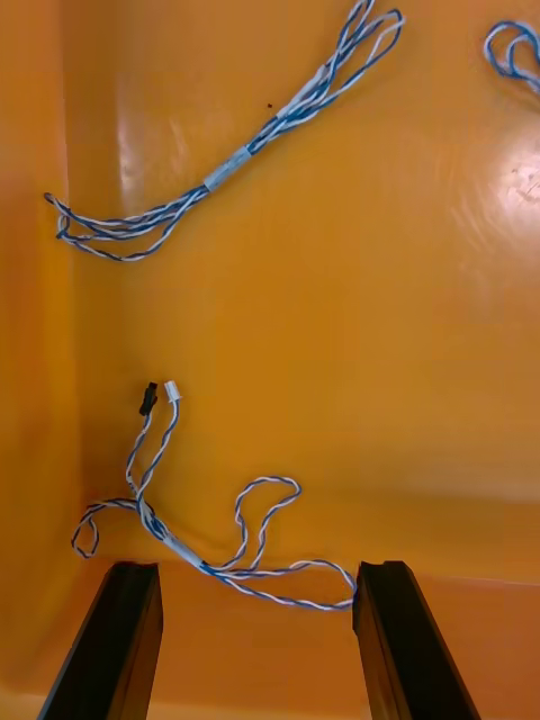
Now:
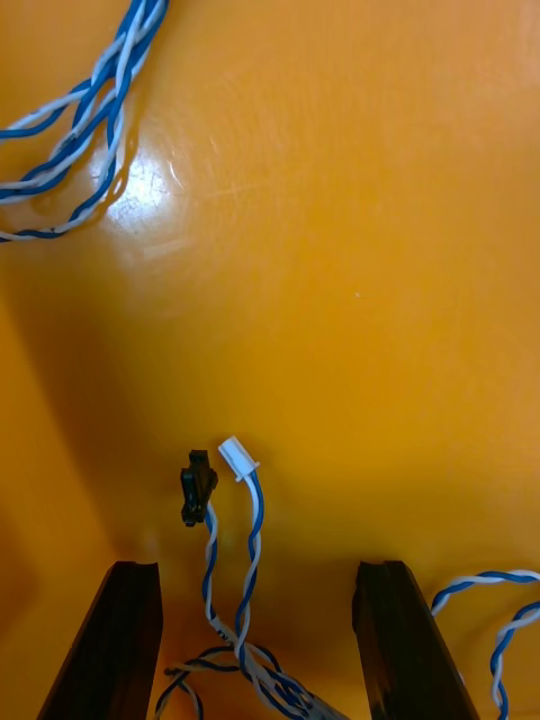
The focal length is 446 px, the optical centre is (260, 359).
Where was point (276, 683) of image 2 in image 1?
[151, 519]
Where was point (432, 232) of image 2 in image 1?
[288, 316]
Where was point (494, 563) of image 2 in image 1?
[277, 473]
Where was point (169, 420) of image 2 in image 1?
[142, 363]
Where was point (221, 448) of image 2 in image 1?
[165, 384]
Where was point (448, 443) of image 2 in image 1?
[271, 409]
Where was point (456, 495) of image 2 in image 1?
[268, 435]
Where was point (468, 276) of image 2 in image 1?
[297, 338]
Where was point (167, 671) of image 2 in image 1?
[88, 506]
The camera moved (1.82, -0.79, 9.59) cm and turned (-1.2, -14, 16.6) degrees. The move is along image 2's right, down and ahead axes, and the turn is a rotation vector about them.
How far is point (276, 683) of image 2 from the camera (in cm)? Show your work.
Same point in image 1: (151, 519)
Lens distortion: small
With the camera's turn undone = (151, 519) rotated by (1.2, 14, -16.6) degrees = (308, 514)
Disparity in y = 514 − 683 = -169 px
Pixels from centre = 514 − 359 = 155 px
Depth = (focal length × move down − pixels from centre × move ahead) ÷ disparity = (446 × (-0.79) − 155 × 9.59) ÷ (-169) = (-352.34 − 1486.45) ÷ (-169) = -1838.79 ÷ (-169) = 10.9 cm
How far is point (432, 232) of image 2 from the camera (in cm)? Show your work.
Same point in image 1: (288, 316)
Lens distortion: small
With the camera's turn undone = (288, 316) rotated by (1.2, 14, -16.6) degrees = (384, 282)
Disparity in y = 282 − 232 = 50 px
Pixels from centre = 282 − 359 = -77 px
Depth = (focal length × move down − pixels from centre × move ahead) ÷ disparity = (446 × (-0.79) − (-77) × 9.59) ÷ 50 = (-352.34 − (-738.43)) ÷ 50 = 386.09 ÷ 50 = 7.7 cm
